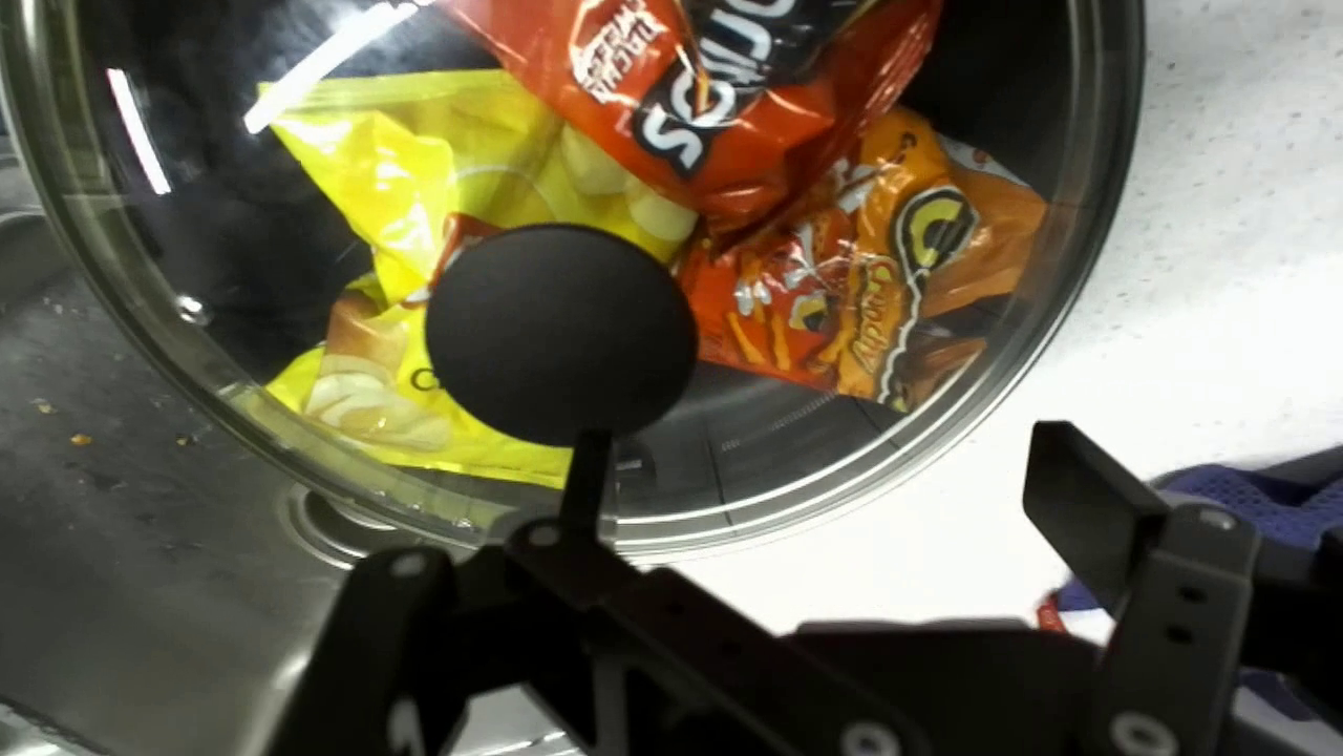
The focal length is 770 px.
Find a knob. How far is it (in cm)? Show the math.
Location: (561, 335)
Edges: (425, 334), (696, 334)
Apparent size = 696 - 425 = 271 px
True size ~ 5.8 cm
Distance from the camera = focal length * true size / apparent size = 770 * 5.8 / 271 = 16.5 cm
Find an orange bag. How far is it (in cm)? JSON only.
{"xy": [855, 274], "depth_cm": 21.7}
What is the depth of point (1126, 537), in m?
0.127
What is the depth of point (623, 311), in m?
0.160
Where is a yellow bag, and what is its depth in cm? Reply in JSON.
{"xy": [409, 211], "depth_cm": 21.0}
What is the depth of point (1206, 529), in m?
0.115
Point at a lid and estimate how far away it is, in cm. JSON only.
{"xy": [1117, 138], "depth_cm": 19.6}
